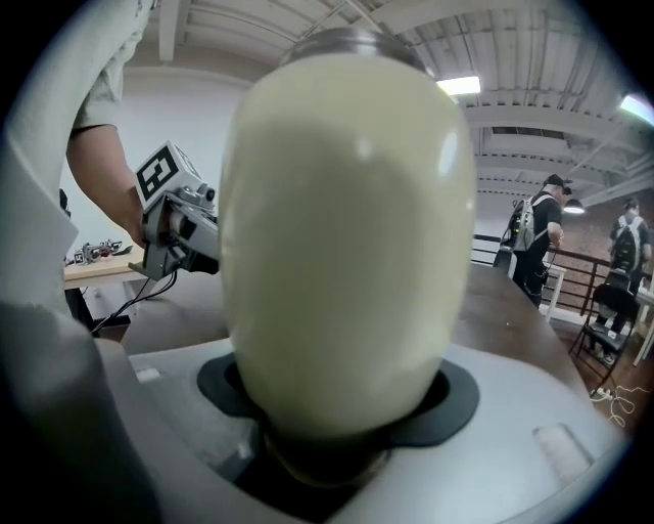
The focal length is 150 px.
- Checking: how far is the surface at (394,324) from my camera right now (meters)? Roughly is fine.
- 0.05 meters.
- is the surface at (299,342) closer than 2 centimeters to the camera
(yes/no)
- No.
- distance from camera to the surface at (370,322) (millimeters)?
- 46 millimeters.
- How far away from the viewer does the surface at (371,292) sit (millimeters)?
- 46 millimeters.
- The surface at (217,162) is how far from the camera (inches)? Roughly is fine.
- 45 inches.
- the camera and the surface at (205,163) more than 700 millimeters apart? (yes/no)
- Yes.
